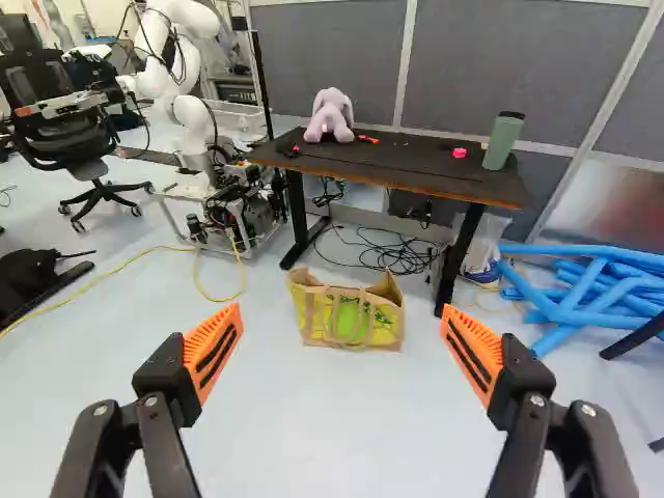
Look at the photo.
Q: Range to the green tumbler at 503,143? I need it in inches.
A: 34.9
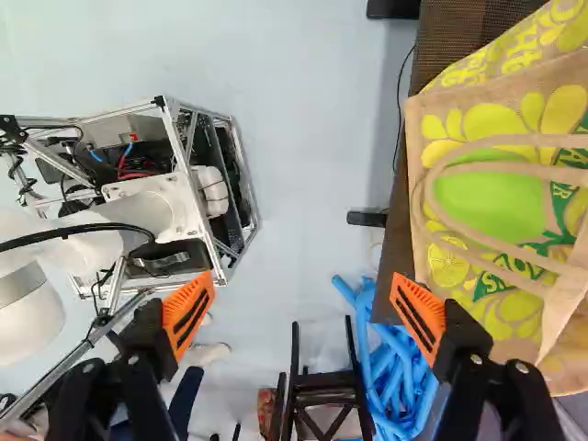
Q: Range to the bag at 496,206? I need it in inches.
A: 14.2
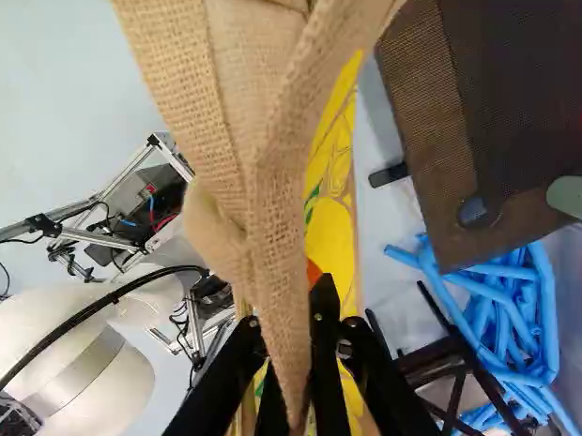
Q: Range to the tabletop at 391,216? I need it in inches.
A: 46.0
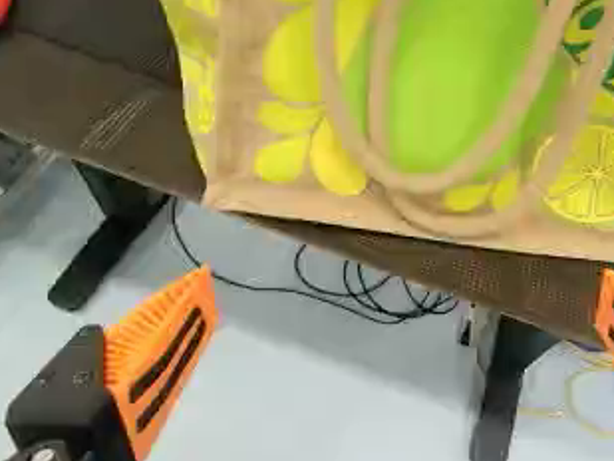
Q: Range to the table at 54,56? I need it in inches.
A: 21.7
